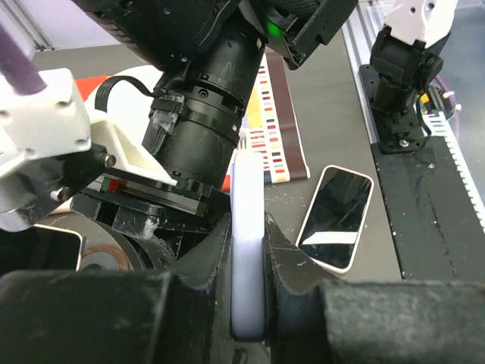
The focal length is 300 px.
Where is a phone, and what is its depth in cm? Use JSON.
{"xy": [329, 236], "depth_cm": 39.8}
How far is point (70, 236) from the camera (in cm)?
35.1
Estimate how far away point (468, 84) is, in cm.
51.3
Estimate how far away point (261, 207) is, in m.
0.110
